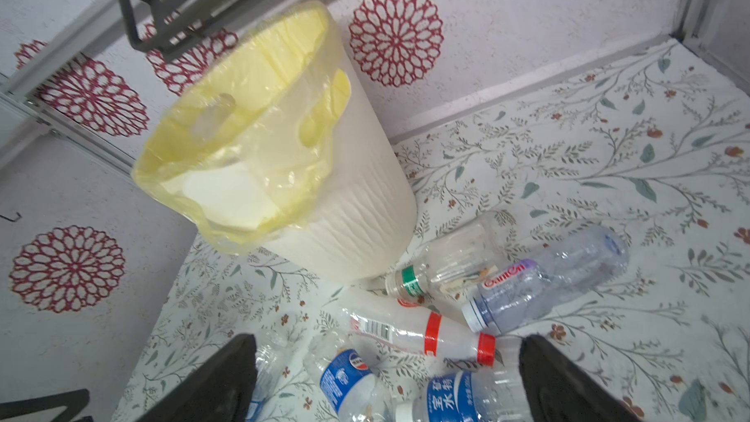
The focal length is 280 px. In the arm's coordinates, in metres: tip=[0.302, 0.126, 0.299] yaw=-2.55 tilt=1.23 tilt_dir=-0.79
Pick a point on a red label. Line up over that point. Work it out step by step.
Red label: pixel (432, 326)
Spot straight below the gripper: (506, 409)
Offset right in the picture ≈ -0.064 m
Offset up in the picture ≈ 0.078 m
Picture right, in the arm's axes = (cos(yaw), sin(yaw)) = (cos(-2.55), sin(-2.55)) = (-0.830, -0.558)
Picture up, in the arm's axes = (-sin(yaw), cos(yaw)) = (0.558, -0.830)
Move = offset right × picture right + offset up × picture up = -0.064 × (-0.830, -0.558) + 0.078 × (0.558, -0.830) = (0.097, -0.029) m
New position = tip + move = (0.302, 0.126) + (0.097, -0.029) = (0.399, 0.097) m
Distance to move = √(0.097² + (-0.029)²) = 0.101 m
Lined up before moving (within 0.02 m)? 0.101 ≥ 0.02, so no
